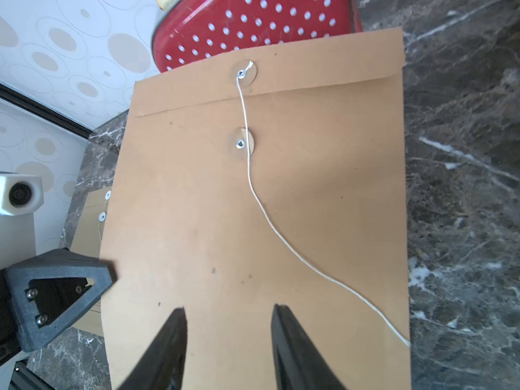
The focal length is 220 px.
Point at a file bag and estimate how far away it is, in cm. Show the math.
Pixel: (256, 229)
Edges: (107, 215), (406, 209)
Size in pixels = √((406 − 107)² + (215 − 209)²) = 299 px
True size ≈ 22.7 cm
Depth = focal length × true size / size in pixels = 220 × 22.7 / 299 = 16.7 cm
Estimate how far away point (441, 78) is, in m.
0.255
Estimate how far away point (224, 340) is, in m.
0.146
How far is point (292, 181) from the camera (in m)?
0.156
